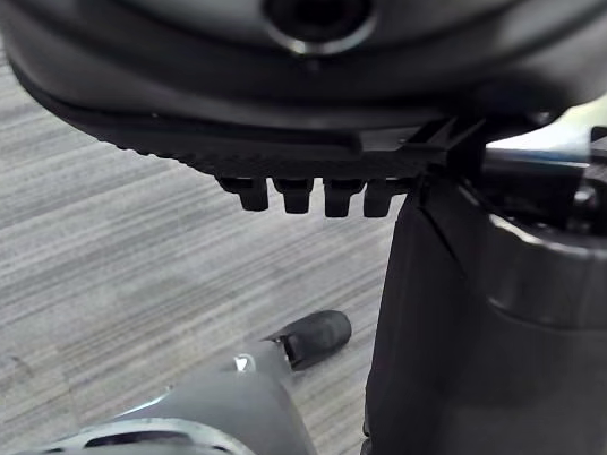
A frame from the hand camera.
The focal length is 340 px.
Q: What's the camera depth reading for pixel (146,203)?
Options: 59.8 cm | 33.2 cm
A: 59.8 cm
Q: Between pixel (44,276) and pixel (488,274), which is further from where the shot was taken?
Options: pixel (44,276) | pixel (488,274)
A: pixel (44,276)
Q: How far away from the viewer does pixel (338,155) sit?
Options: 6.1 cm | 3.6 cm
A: 6.1 cm
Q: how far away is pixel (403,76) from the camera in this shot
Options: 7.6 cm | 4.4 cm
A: 4.4 cm
